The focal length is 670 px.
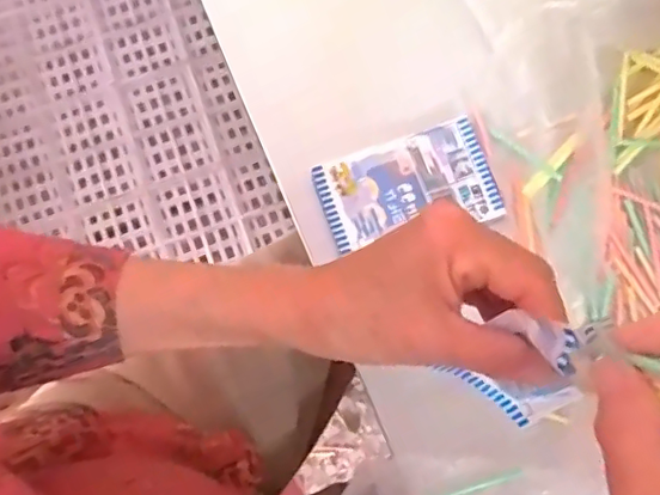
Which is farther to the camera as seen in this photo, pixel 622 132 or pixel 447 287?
pixel 622 132

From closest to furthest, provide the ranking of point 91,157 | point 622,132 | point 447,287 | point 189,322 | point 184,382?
point 447,287 < point 189,322 < point 622,132 < point 184,382 < point 91,157

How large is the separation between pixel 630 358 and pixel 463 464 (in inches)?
6.96

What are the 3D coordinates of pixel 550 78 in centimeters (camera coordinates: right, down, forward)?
(13.4, -10.2, 41.2)

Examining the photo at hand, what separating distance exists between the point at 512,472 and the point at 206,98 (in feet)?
2.000

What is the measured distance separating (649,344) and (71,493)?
0.298m

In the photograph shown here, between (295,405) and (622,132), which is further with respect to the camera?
(295,405)

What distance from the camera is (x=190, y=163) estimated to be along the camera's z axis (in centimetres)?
81.2

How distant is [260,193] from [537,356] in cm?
56.1

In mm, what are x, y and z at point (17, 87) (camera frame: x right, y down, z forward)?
(-383, -194, 844)

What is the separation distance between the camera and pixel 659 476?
0.629ft

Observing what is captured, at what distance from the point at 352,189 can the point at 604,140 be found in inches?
6.38

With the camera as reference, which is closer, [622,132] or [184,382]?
[622,132]

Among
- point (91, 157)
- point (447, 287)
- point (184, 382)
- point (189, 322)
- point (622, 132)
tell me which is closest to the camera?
point (447, 287)

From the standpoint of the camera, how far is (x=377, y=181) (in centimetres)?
42.5

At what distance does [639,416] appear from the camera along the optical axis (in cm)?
20.5

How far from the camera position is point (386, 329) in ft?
0.915

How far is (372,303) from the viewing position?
10.87 inches

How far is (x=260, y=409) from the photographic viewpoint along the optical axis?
53.8 cm

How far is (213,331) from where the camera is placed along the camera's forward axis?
30.8 cm

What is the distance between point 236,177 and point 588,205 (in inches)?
18.89

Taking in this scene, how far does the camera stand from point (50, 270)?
317mm

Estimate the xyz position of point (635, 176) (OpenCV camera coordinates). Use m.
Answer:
(0.190, -0.044, 0.417)
